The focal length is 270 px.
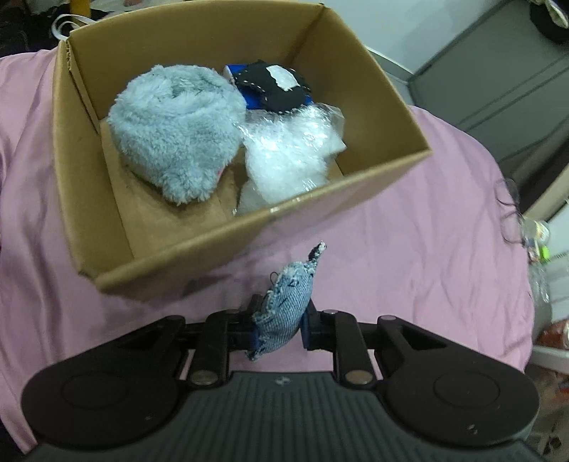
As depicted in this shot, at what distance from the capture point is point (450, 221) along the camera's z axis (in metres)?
0.286

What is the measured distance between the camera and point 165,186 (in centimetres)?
13.7

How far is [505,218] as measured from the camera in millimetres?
353

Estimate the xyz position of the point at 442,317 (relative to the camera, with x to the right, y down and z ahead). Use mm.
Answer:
(178, 88, 244)

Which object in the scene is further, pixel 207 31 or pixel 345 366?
pixel 207 31

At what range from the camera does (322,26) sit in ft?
0.558

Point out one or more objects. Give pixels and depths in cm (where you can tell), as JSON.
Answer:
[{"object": "open cardboard box", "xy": [170, 248]}, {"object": "crumpled clear plastic bag", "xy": [288, 152]}, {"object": "fluffy light-blue plush", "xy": [174, 128], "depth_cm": 12.4}, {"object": "small stuffed denim toy", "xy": [284, 309], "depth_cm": 10.7}]

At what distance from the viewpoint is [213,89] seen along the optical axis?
14.3 centimetres

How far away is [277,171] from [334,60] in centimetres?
11.4

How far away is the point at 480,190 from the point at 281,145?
1.169 feet

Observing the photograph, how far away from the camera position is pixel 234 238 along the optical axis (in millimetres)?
112

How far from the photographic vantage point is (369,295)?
0.218 m

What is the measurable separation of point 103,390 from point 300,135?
7.28 inches

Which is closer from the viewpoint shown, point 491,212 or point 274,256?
point 274,256

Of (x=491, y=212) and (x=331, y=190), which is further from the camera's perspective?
(x=491, y=212)

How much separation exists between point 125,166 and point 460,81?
56.76 inches

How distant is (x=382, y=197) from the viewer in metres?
0.252

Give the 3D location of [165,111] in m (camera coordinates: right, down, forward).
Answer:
(-0.063, -0.069, 0.123)
